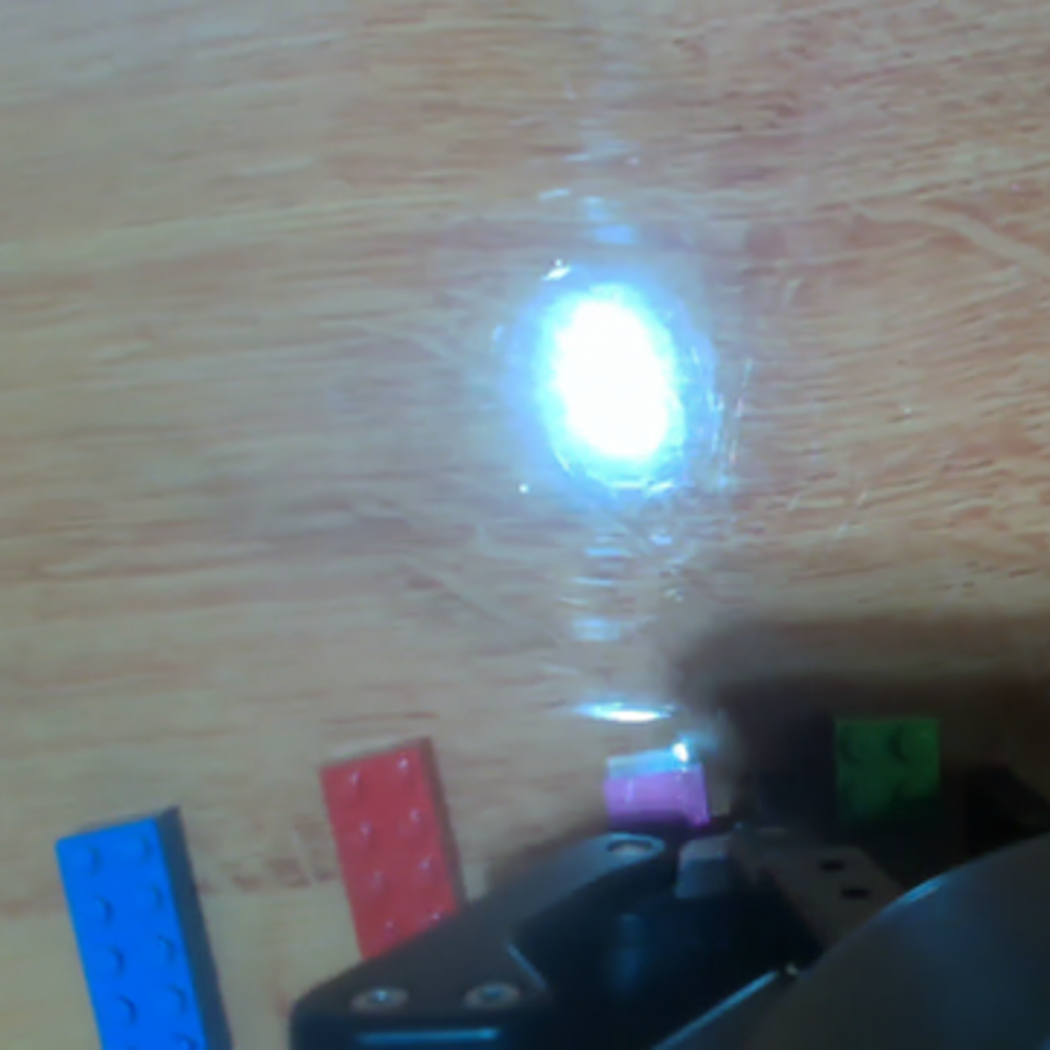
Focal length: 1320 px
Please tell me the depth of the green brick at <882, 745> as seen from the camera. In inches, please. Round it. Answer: about 8 in
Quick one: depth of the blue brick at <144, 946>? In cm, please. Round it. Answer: about 21 cm
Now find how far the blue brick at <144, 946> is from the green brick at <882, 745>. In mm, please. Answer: about 120 mm
